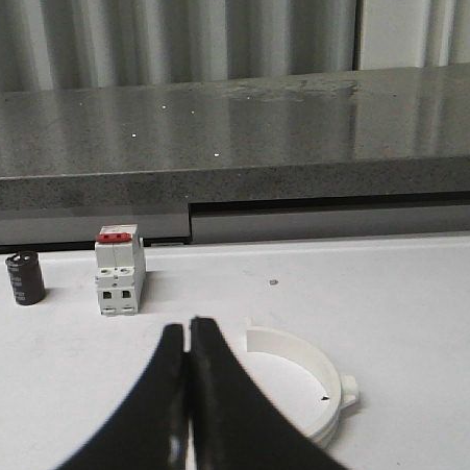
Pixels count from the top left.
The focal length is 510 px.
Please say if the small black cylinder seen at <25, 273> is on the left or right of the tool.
Left.
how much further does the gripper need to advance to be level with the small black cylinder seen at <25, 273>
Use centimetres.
34.2 centimetres.
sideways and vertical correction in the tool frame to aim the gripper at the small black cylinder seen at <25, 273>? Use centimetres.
Left 15.8 centimetres; down 14.9 centimetres.
